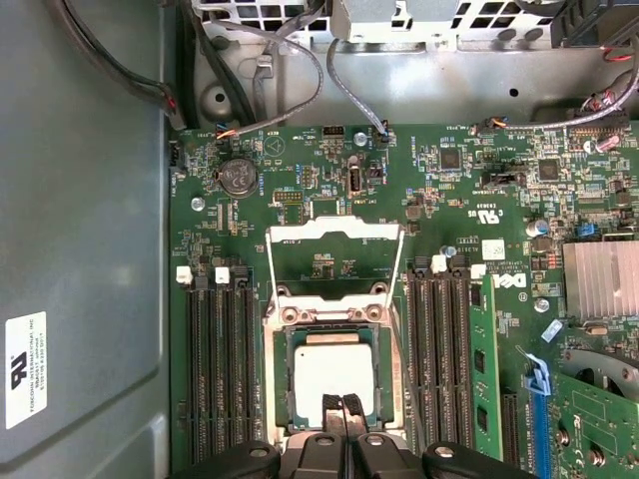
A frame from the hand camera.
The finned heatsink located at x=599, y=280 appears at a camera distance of 21.2 cm.
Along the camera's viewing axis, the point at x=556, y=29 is 18.6 cm out.
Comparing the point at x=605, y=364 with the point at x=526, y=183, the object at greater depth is the point at x=526, y=183.
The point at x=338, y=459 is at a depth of 9.7 cm.
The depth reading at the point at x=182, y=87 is 23.8 cm.
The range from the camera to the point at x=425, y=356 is 21.7 cm.
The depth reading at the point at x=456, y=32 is 24.0 cm.
